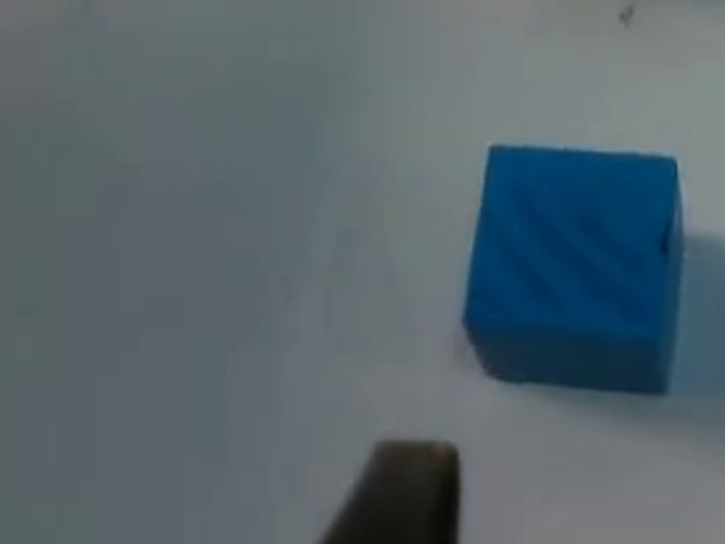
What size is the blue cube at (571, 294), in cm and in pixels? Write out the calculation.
True size ~ 6.2 cm
Edge pixels: (565, 384), (583, 151)
Size in pixels = sqrt((583 - 565)**2 + (384 - 151)**2) = 234 px
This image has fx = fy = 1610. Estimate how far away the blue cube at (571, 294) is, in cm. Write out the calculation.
Depth = focal length * true size / size in pixels = 1610 * 6.2 / 234 = 42.7 cm
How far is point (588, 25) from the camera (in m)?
0.493
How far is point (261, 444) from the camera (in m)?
0.439
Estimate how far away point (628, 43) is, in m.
0.488
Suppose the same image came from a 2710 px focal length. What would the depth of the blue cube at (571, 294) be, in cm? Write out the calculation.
Depth = focal length * true size / size in pixels = 2710 * 6.2 / 234 = 71.8 cm
